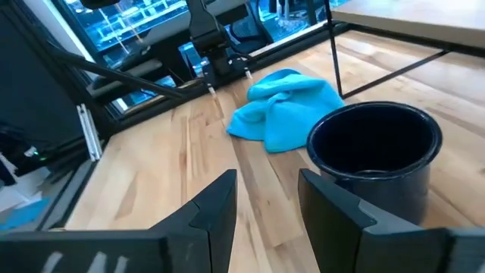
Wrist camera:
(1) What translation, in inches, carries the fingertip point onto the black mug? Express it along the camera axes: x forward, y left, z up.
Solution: 5.6, -4.8, 0.6
